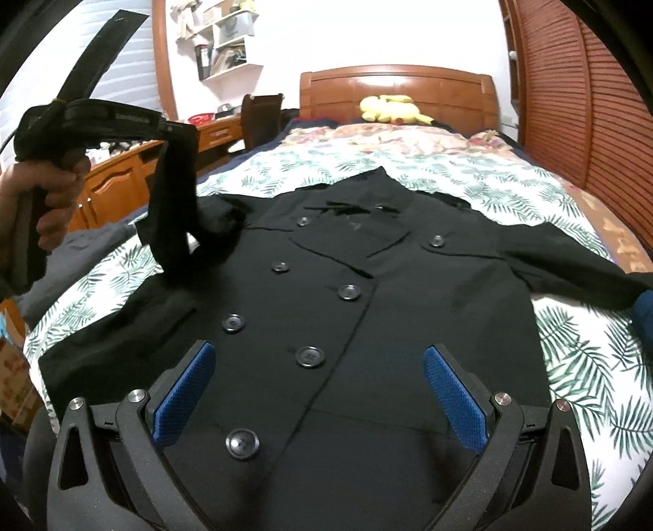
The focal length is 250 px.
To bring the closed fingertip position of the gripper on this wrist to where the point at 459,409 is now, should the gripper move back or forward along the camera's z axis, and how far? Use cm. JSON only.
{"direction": "back", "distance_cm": 5.8}

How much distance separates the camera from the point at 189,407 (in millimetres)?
78

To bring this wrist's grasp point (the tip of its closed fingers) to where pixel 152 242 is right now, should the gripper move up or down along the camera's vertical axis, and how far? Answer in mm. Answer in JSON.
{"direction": "up", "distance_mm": 73}

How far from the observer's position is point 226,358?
202mm

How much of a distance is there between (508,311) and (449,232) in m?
0.160

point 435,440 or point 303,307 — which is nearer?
point 435,440

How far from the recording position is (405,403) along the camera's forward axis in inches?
5.94

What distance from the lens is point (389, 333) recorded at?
213 mm

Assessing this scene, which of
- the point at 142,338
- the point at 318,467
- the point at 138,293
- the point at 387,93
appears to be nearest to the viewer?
the point at 318,467

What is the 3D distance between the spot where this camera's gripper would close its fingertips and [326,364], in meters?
0.074

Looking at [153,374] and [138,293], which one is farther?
[138,293]

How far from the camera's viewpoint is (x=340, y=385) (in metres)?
0.174

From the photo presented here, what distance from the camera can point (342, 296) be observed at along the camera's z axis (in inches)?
10.32

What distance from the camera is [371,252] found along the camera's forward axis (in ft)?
1.070

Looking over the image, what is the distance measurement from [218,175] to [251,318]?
799 millimetres

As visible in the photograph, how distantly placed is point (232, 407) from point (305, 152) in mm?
992

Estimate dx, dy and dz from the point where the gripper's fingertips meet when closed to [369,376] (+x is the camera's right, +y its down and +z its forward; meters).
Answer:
(0.036, 0.044, 0.048)

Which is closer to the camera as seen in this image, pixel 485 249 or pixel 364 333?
pixel 364 333

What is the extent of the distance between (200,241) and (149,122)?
0.248 meters

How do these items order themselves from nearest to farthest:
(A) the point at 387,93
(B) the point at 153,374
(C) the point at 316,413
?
(C) the point at 316,413
(B) the point at 153,374
(A) the point at 387,93

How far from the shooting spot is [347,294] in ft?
0.866

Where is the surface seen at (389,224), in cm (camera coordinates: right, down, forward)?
(10.7, -7.3, 37.3)

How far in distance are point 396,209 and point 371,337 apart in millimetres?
268

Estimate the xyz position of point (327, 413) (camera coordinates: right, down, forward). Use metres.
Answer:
(0.005, 0.098, 0.153)

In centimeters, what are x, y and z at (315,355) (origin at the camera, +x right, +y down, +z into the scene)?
(-0.4, 7.0, 20.1)

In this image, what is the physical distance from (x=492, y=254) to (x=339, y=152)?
814mm

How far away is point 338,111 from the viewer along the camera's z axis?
1.539 metres
